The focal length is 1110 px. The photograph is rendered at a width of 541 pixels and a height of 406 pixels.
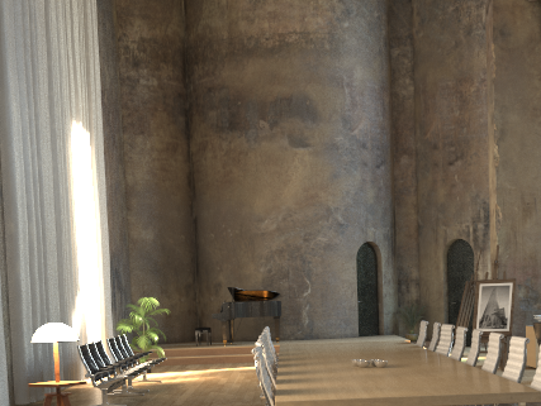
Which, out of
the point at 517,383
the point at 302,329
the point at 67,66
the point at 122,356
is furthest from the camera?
the point at 302,329

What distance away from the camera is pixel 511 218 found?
19747 millimetres

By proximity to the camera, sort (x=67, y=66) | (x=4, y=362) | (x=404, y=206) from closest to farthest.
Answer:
(x=4, y=362), (x=67, y=66), (x=404, y=206)

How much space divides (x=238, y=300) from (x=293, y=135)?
4.04m

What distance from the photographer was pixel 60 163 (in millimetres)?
17870

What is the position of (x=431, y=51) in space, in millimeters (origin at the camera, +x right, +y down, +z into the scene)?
(3905, -3612, 27745)

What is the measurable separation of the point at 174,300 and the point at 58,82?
9.85m

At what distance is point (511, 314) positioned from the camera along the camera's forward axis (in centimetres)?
1784

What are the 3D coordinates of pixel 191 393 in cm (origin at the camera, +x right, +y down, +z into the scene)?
(-116, 278, 1616)

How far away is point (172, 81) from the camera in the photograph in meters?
27.8

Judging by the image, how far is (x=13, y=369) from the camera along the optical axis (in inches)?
576

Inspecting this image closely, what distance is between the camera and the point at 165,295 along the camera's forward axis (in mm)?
26900

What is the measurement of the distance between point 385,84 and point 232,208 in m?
4.92

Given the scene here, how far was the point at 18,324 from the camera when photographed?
14686 mm

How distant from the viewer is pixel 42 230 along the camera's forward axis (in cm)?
1625

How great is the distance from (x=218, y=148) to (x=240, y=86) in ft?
5.00

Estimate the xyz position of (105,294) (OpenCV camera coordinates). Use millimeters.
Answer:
(-3134, 1745, 21452)

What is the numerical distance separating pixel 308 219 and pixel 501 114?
7.38 meters

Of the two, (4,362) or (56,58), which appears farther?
(56,58)

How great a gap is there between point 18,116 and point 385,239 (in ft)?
45.0

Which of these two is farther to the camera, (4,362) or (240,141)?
(240,141)

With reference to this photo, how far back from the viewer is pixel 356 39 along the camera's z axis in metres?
27.1

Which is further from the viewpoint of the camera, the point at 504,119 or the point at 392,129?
the point at 392,129
